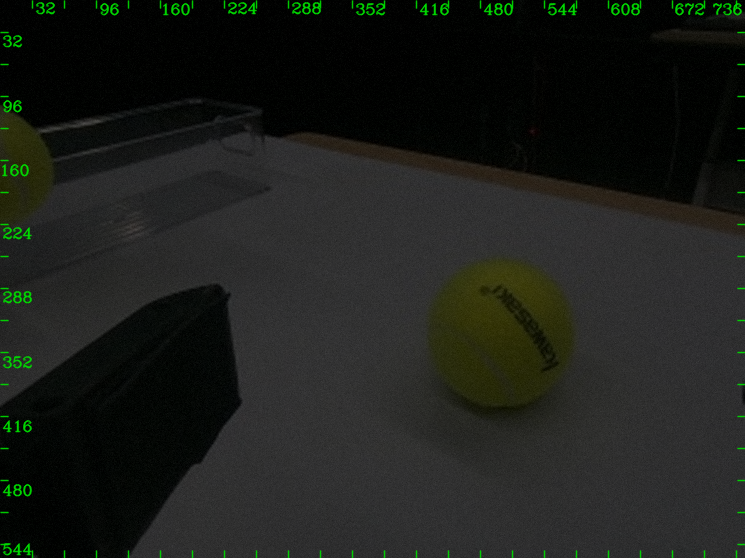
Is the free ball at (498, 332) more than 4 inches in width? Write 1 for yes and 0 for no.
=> 0
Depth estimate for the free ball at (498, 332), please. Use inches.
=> 8.2 inches
